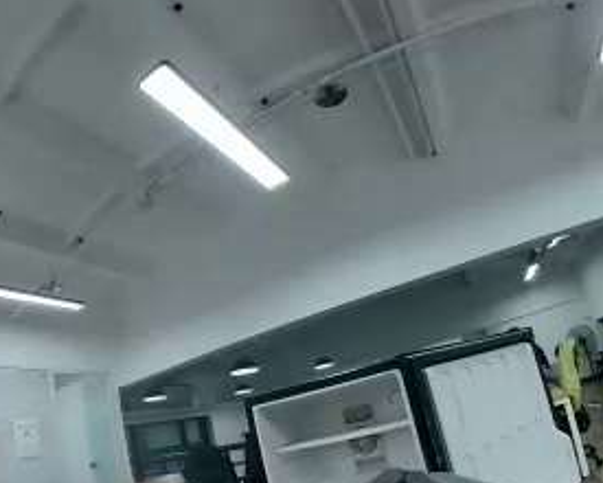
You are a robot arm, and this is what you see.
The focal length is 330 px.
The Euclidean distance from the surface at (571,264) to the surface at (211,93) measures 4.7m.
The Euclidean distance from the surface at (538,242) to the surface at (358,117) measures 2.1m.
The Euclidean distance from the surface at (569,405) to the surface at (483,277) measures 2.3m.
